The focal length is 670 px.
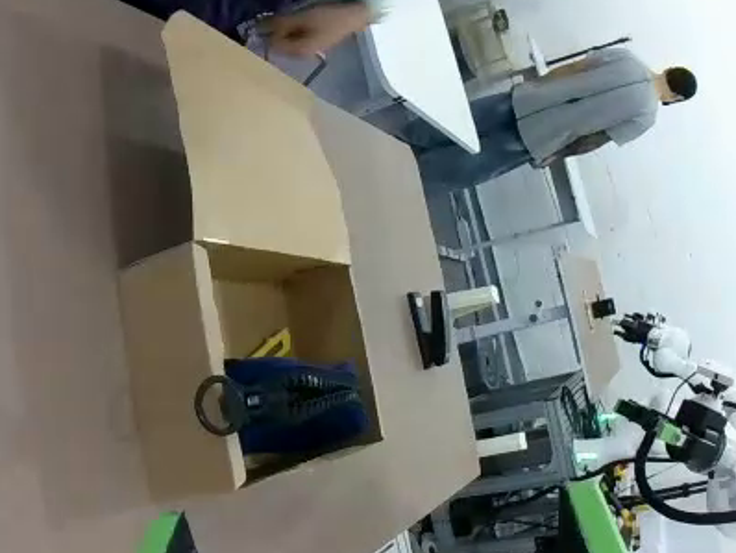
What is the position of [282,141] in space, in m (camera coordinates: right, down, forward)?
(-0.080, -0.127, 0.616)

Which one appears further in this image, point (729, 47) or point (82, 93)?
point (729, 47)

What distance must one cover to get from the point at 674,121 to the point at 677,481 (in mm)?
2324

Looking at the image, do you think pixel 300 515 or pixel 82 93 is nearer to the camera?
pixel 82 93

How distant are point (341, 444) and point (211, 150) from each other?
29.3 cm

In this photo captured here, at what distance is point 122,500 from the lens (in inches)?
17.63

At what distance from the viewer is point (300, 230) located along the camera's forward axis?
1.981 feet

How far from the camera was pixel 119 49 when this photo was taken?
55.8cm

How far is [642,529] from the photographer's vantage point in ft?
8.200

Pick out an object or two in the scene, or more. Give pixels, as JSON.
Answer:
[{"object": "knife", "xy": [265, 346]}]

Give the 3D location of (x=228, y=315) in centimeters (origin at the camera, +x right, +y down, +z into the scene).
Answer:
(-13.1, 3.6, 61.9)

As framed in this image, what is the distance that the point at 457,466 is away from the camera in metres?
1.030

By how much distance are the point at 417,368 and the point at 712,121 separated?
3614 millimetres

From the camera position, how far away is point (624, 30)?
13.016ft

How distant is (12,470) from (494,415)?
2407 mm

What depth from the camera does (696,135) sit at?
3.773 meters

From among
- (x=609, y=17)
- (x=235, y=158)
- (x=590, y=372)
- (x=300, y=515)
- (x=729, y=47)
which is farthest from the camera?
(x=609, y=17)

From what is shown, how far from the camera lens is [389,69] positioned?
1.179 meters
